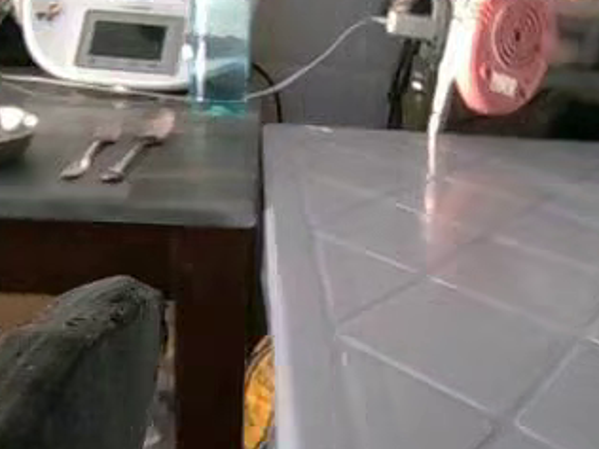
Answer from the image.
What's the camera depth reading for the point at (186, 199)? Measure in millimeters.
621 millimeters.

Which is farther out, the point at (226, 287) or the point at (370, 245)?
The point at (226, 287).

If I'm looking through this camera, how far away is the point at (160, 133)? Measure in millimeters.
772 millimeters.

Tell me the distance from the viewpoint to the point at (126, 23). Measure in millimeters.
981 millimeters.

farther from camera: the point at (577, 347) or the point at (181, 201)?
The point at (181, 201).

